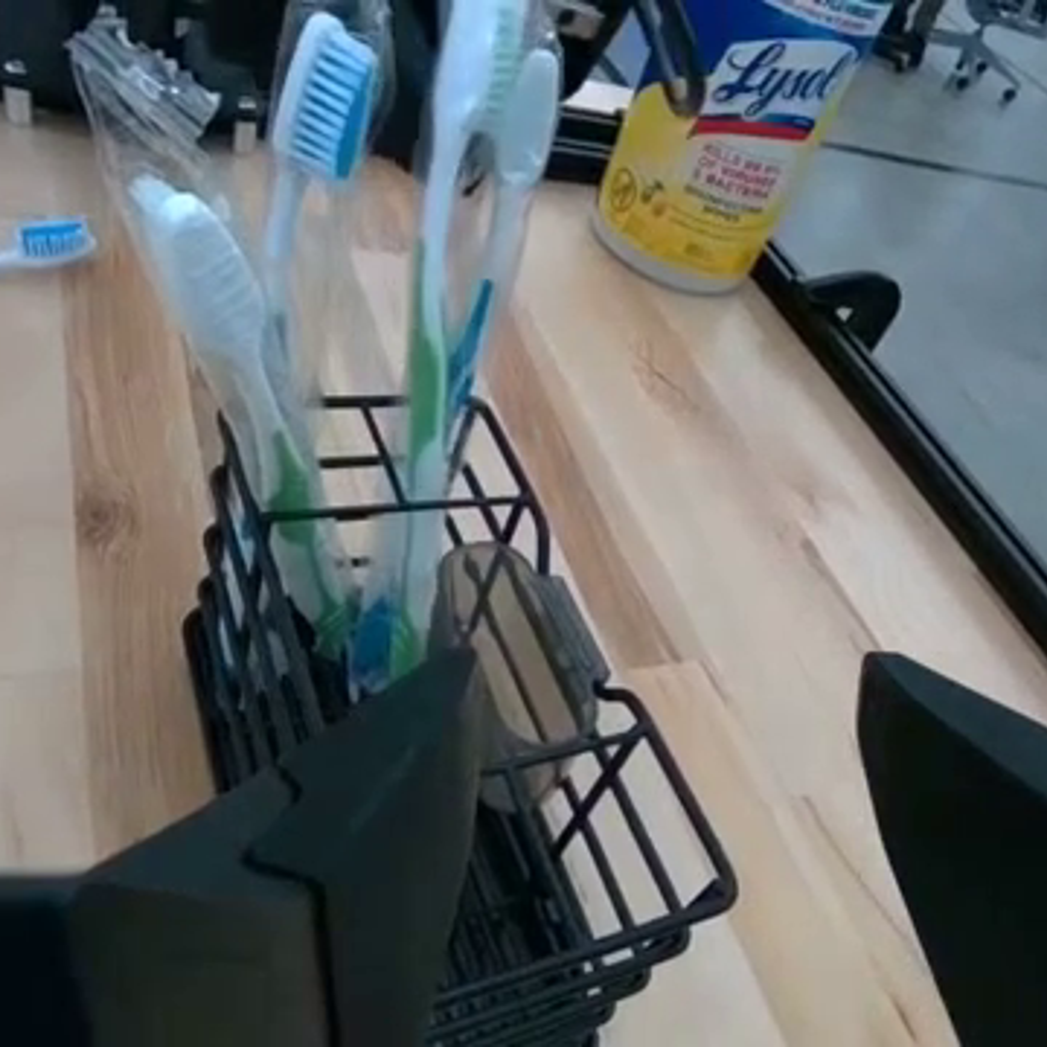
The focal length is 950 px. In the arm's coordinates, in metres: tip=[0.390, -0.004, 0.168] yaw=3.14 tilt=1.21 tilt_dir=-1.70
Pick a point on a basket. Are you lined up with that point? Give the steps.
Basket: at (554, 853)
Spot straight below the gripper: (483, 986)
Offset right in the picture ≈ 0.030 m
Offset up in the picture ≈ 0.062 m
Picture right, in the arm's axes = (cos(yaw), sin(yaw)) = (cos(3.14), sin(3.14)) = (-1.000, 0.002)
Picture up, in the arm's axes = (-sin(yaw), cos(yaw)) = (-0.002, -1.000)
Move = offset right × picture right + offset up × picture up = 0.030 × (-1.000, 0.002) + 0.062 × (-0.002, -1.000) = (-0.030, -0.062) m
Goal = tip + move = (0.390, -0.004) + (-0.030, -0.062) = (0.360, -0.066) m
Length of the move = √((-0.030)² + (-0.062)²) = 0.069 m
Lined up (within 0.02 m)? 0.069 ≥ 0.02, so no
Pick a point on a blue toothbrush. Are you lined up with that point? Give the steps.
Blue toothbrush: at (53, 242)
Spot straight below the gripper: (483, 986)
Offset right in the picture ≈ -0.196 m
Offset up in the picture ≈ 0.310 m
Picture right, in the arm's axes = (cos(yaw), sin(yaw)) = (cos(3.14), sin(3.14)) = (-1.000, 0.002)
Picture up, in the arm's axes = (-sin(yaw), cos(yaw)) = (-0.002, -1.000)
Move = offset right × picture right + offset up × picture up = -0.196 × (-1.000, 0.002) + 0.310 × (-0.002, -1.000) = (0.195, -0.310) m
Goal = tip + move = (0.390, -0.004) + (0.195, -0.310) = (0.585, -0.314) m
Length of the move = √(0.195² + (-0.310)²) = 0.366 m
Lined up (within 0.02 m)? 0.366 ≥ 0.02, so no
